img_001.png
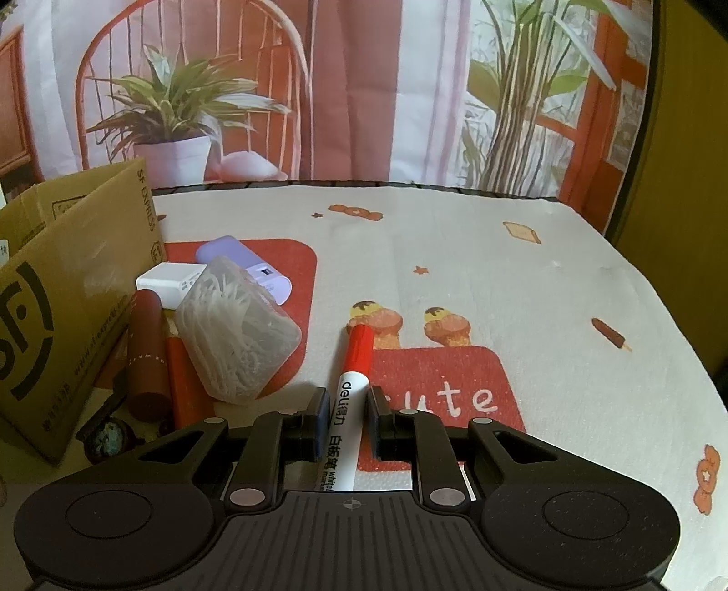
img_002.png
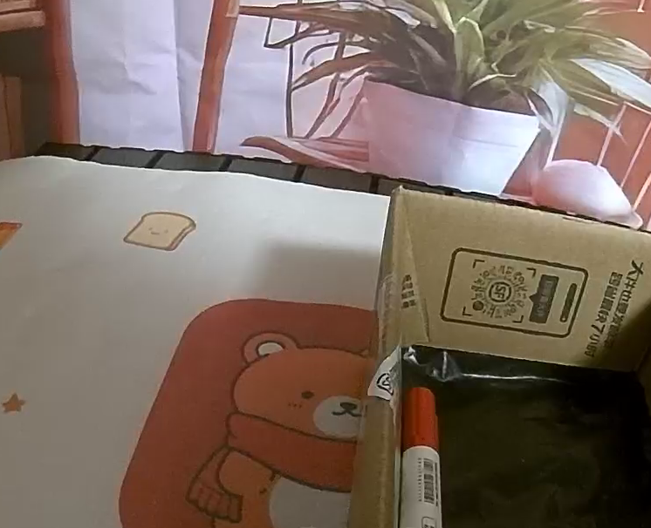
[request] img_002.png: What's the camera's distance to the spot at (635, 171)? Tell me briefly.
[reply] Somewhere near 49.8 cm.
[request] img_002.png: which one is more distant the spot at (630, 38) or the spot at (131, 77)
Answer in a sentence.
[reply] I think the spot at (131, 77).
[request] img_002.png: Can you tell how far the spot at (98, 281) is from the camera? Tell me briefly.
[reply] 37.9 cm, roughly.
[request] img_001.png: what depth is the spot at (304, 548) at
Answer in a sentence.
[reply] I'd say 4.3 cm.
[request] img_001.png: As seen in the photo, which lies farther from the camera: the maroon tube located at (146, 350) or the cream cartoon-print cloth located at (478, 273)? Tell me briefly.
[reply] Farther: the cream cartoon-print cloth
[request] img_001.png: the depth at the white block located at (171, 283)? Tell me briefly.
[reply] 21.1 cm from the camera.
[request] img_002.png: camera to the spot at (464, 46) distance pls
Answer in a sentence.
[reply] The camera is 47.2 cm from the spot at (464, 46).
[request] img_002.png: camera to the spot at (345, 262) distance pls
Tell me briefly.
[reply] 41.3 cm.
